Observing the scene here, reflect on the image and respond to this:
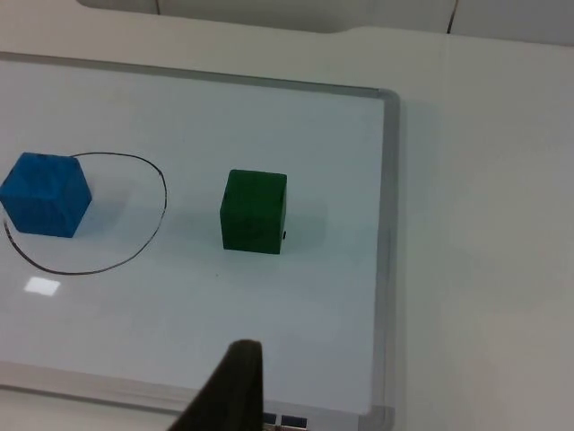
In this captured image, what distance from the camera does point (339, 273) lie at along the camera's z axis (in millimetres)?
455

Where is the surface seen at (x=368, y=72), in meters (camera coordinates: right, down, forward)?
(0.096, -0.187, 0.647)

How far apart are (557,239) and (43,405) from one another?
1.428 feet

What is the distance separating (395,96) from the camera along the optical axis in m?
0.61

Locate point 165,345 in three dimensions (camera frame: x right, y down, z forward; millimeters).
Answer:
(-90, 86, 411)

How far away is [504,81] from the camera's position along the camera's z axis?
2.091 feet

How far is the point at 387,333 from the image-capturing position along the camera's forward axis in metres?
0.42

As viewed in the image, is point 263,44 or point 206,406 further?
point 263,44

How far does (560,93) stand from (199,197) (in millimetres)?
423

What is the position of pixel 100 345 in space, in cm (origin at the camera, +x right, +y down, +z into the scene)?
(-13.9, 8.5, 41.1)

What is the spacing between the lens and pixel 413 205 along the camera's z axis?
20.13 inches

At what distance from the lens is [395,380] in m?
0.40

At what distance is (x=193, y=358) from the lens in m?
0.40

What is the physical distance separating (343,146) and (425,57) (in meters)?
0.20

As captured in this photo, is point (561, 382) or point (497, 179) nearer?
point (561, 382)

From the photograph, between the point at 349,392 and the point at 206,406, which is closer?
the point at 206,406

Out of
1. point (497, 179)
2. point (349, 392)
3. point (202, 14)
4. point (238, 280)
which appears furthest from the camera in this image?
point (202, 14)

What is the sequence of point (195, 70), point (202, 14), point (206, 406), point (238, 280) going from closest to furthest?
point (206, 406) → point (238, 280) → point (195, 70) → point (202, 14)

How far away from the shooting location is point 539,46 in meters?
0.68

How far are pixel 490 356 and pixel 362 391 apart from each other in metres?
0.10

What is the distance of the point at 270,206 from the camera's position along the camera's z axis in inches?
17.08

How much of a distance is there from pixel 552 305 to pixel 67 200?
1.320 feet

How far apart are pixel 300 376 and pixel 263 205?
0.14 meters
